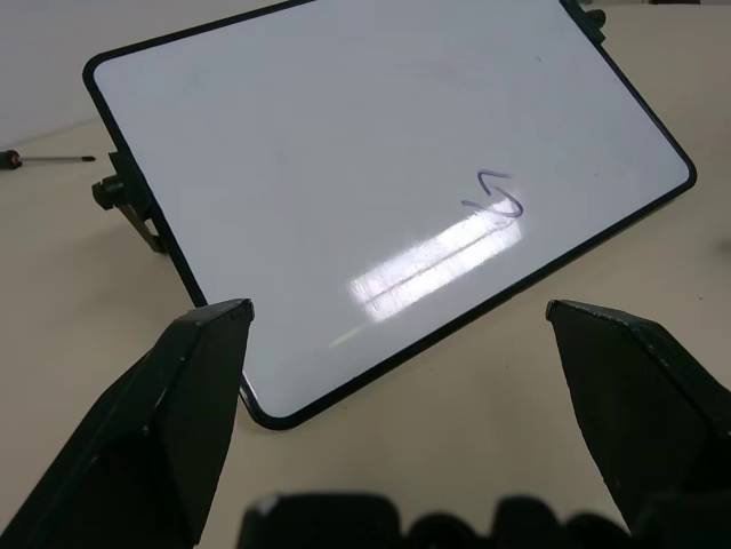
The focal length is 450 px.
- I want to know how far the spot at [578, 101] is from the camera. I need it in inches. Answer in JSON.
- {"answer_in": 10.4}
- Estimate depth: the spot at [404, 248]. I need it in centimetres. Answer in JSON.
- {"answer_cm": 21.6}
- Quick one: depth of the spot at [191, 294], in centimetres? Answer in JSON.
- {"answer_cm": 19.5}
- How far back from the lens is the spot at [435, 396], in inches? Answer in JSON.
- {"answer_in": 7.5}
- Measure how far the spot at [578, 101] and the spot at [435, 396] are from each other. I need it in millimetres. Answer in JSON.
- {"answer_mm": 196}
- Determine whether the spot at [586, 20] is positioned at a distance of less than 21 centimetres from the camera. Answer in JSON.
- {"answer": false}
